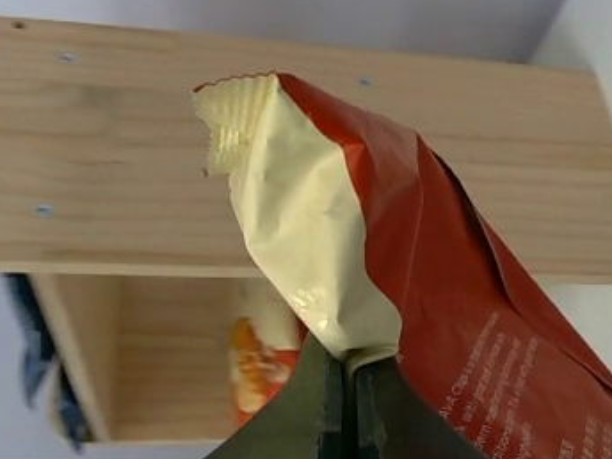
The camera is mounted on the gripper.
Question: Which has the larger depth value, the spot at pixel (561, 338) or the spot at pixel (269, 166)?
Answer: the spot at pixel (561, 338)

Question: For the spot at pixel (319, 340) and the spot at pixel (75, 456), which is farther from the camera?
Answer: The spot at pixel (75, 456), it's more distant.

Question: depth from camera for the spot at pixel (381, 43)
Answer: Approximately 69 cm.

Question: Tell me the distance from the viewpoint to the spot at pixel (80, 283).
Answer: Its depth is about 53 cm.

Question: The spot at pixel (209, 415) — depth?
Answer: It's roughly 76 cm from the lens.

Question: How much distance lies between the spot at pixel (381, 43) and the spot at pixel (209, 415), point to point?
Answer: Approximately 43 cm.

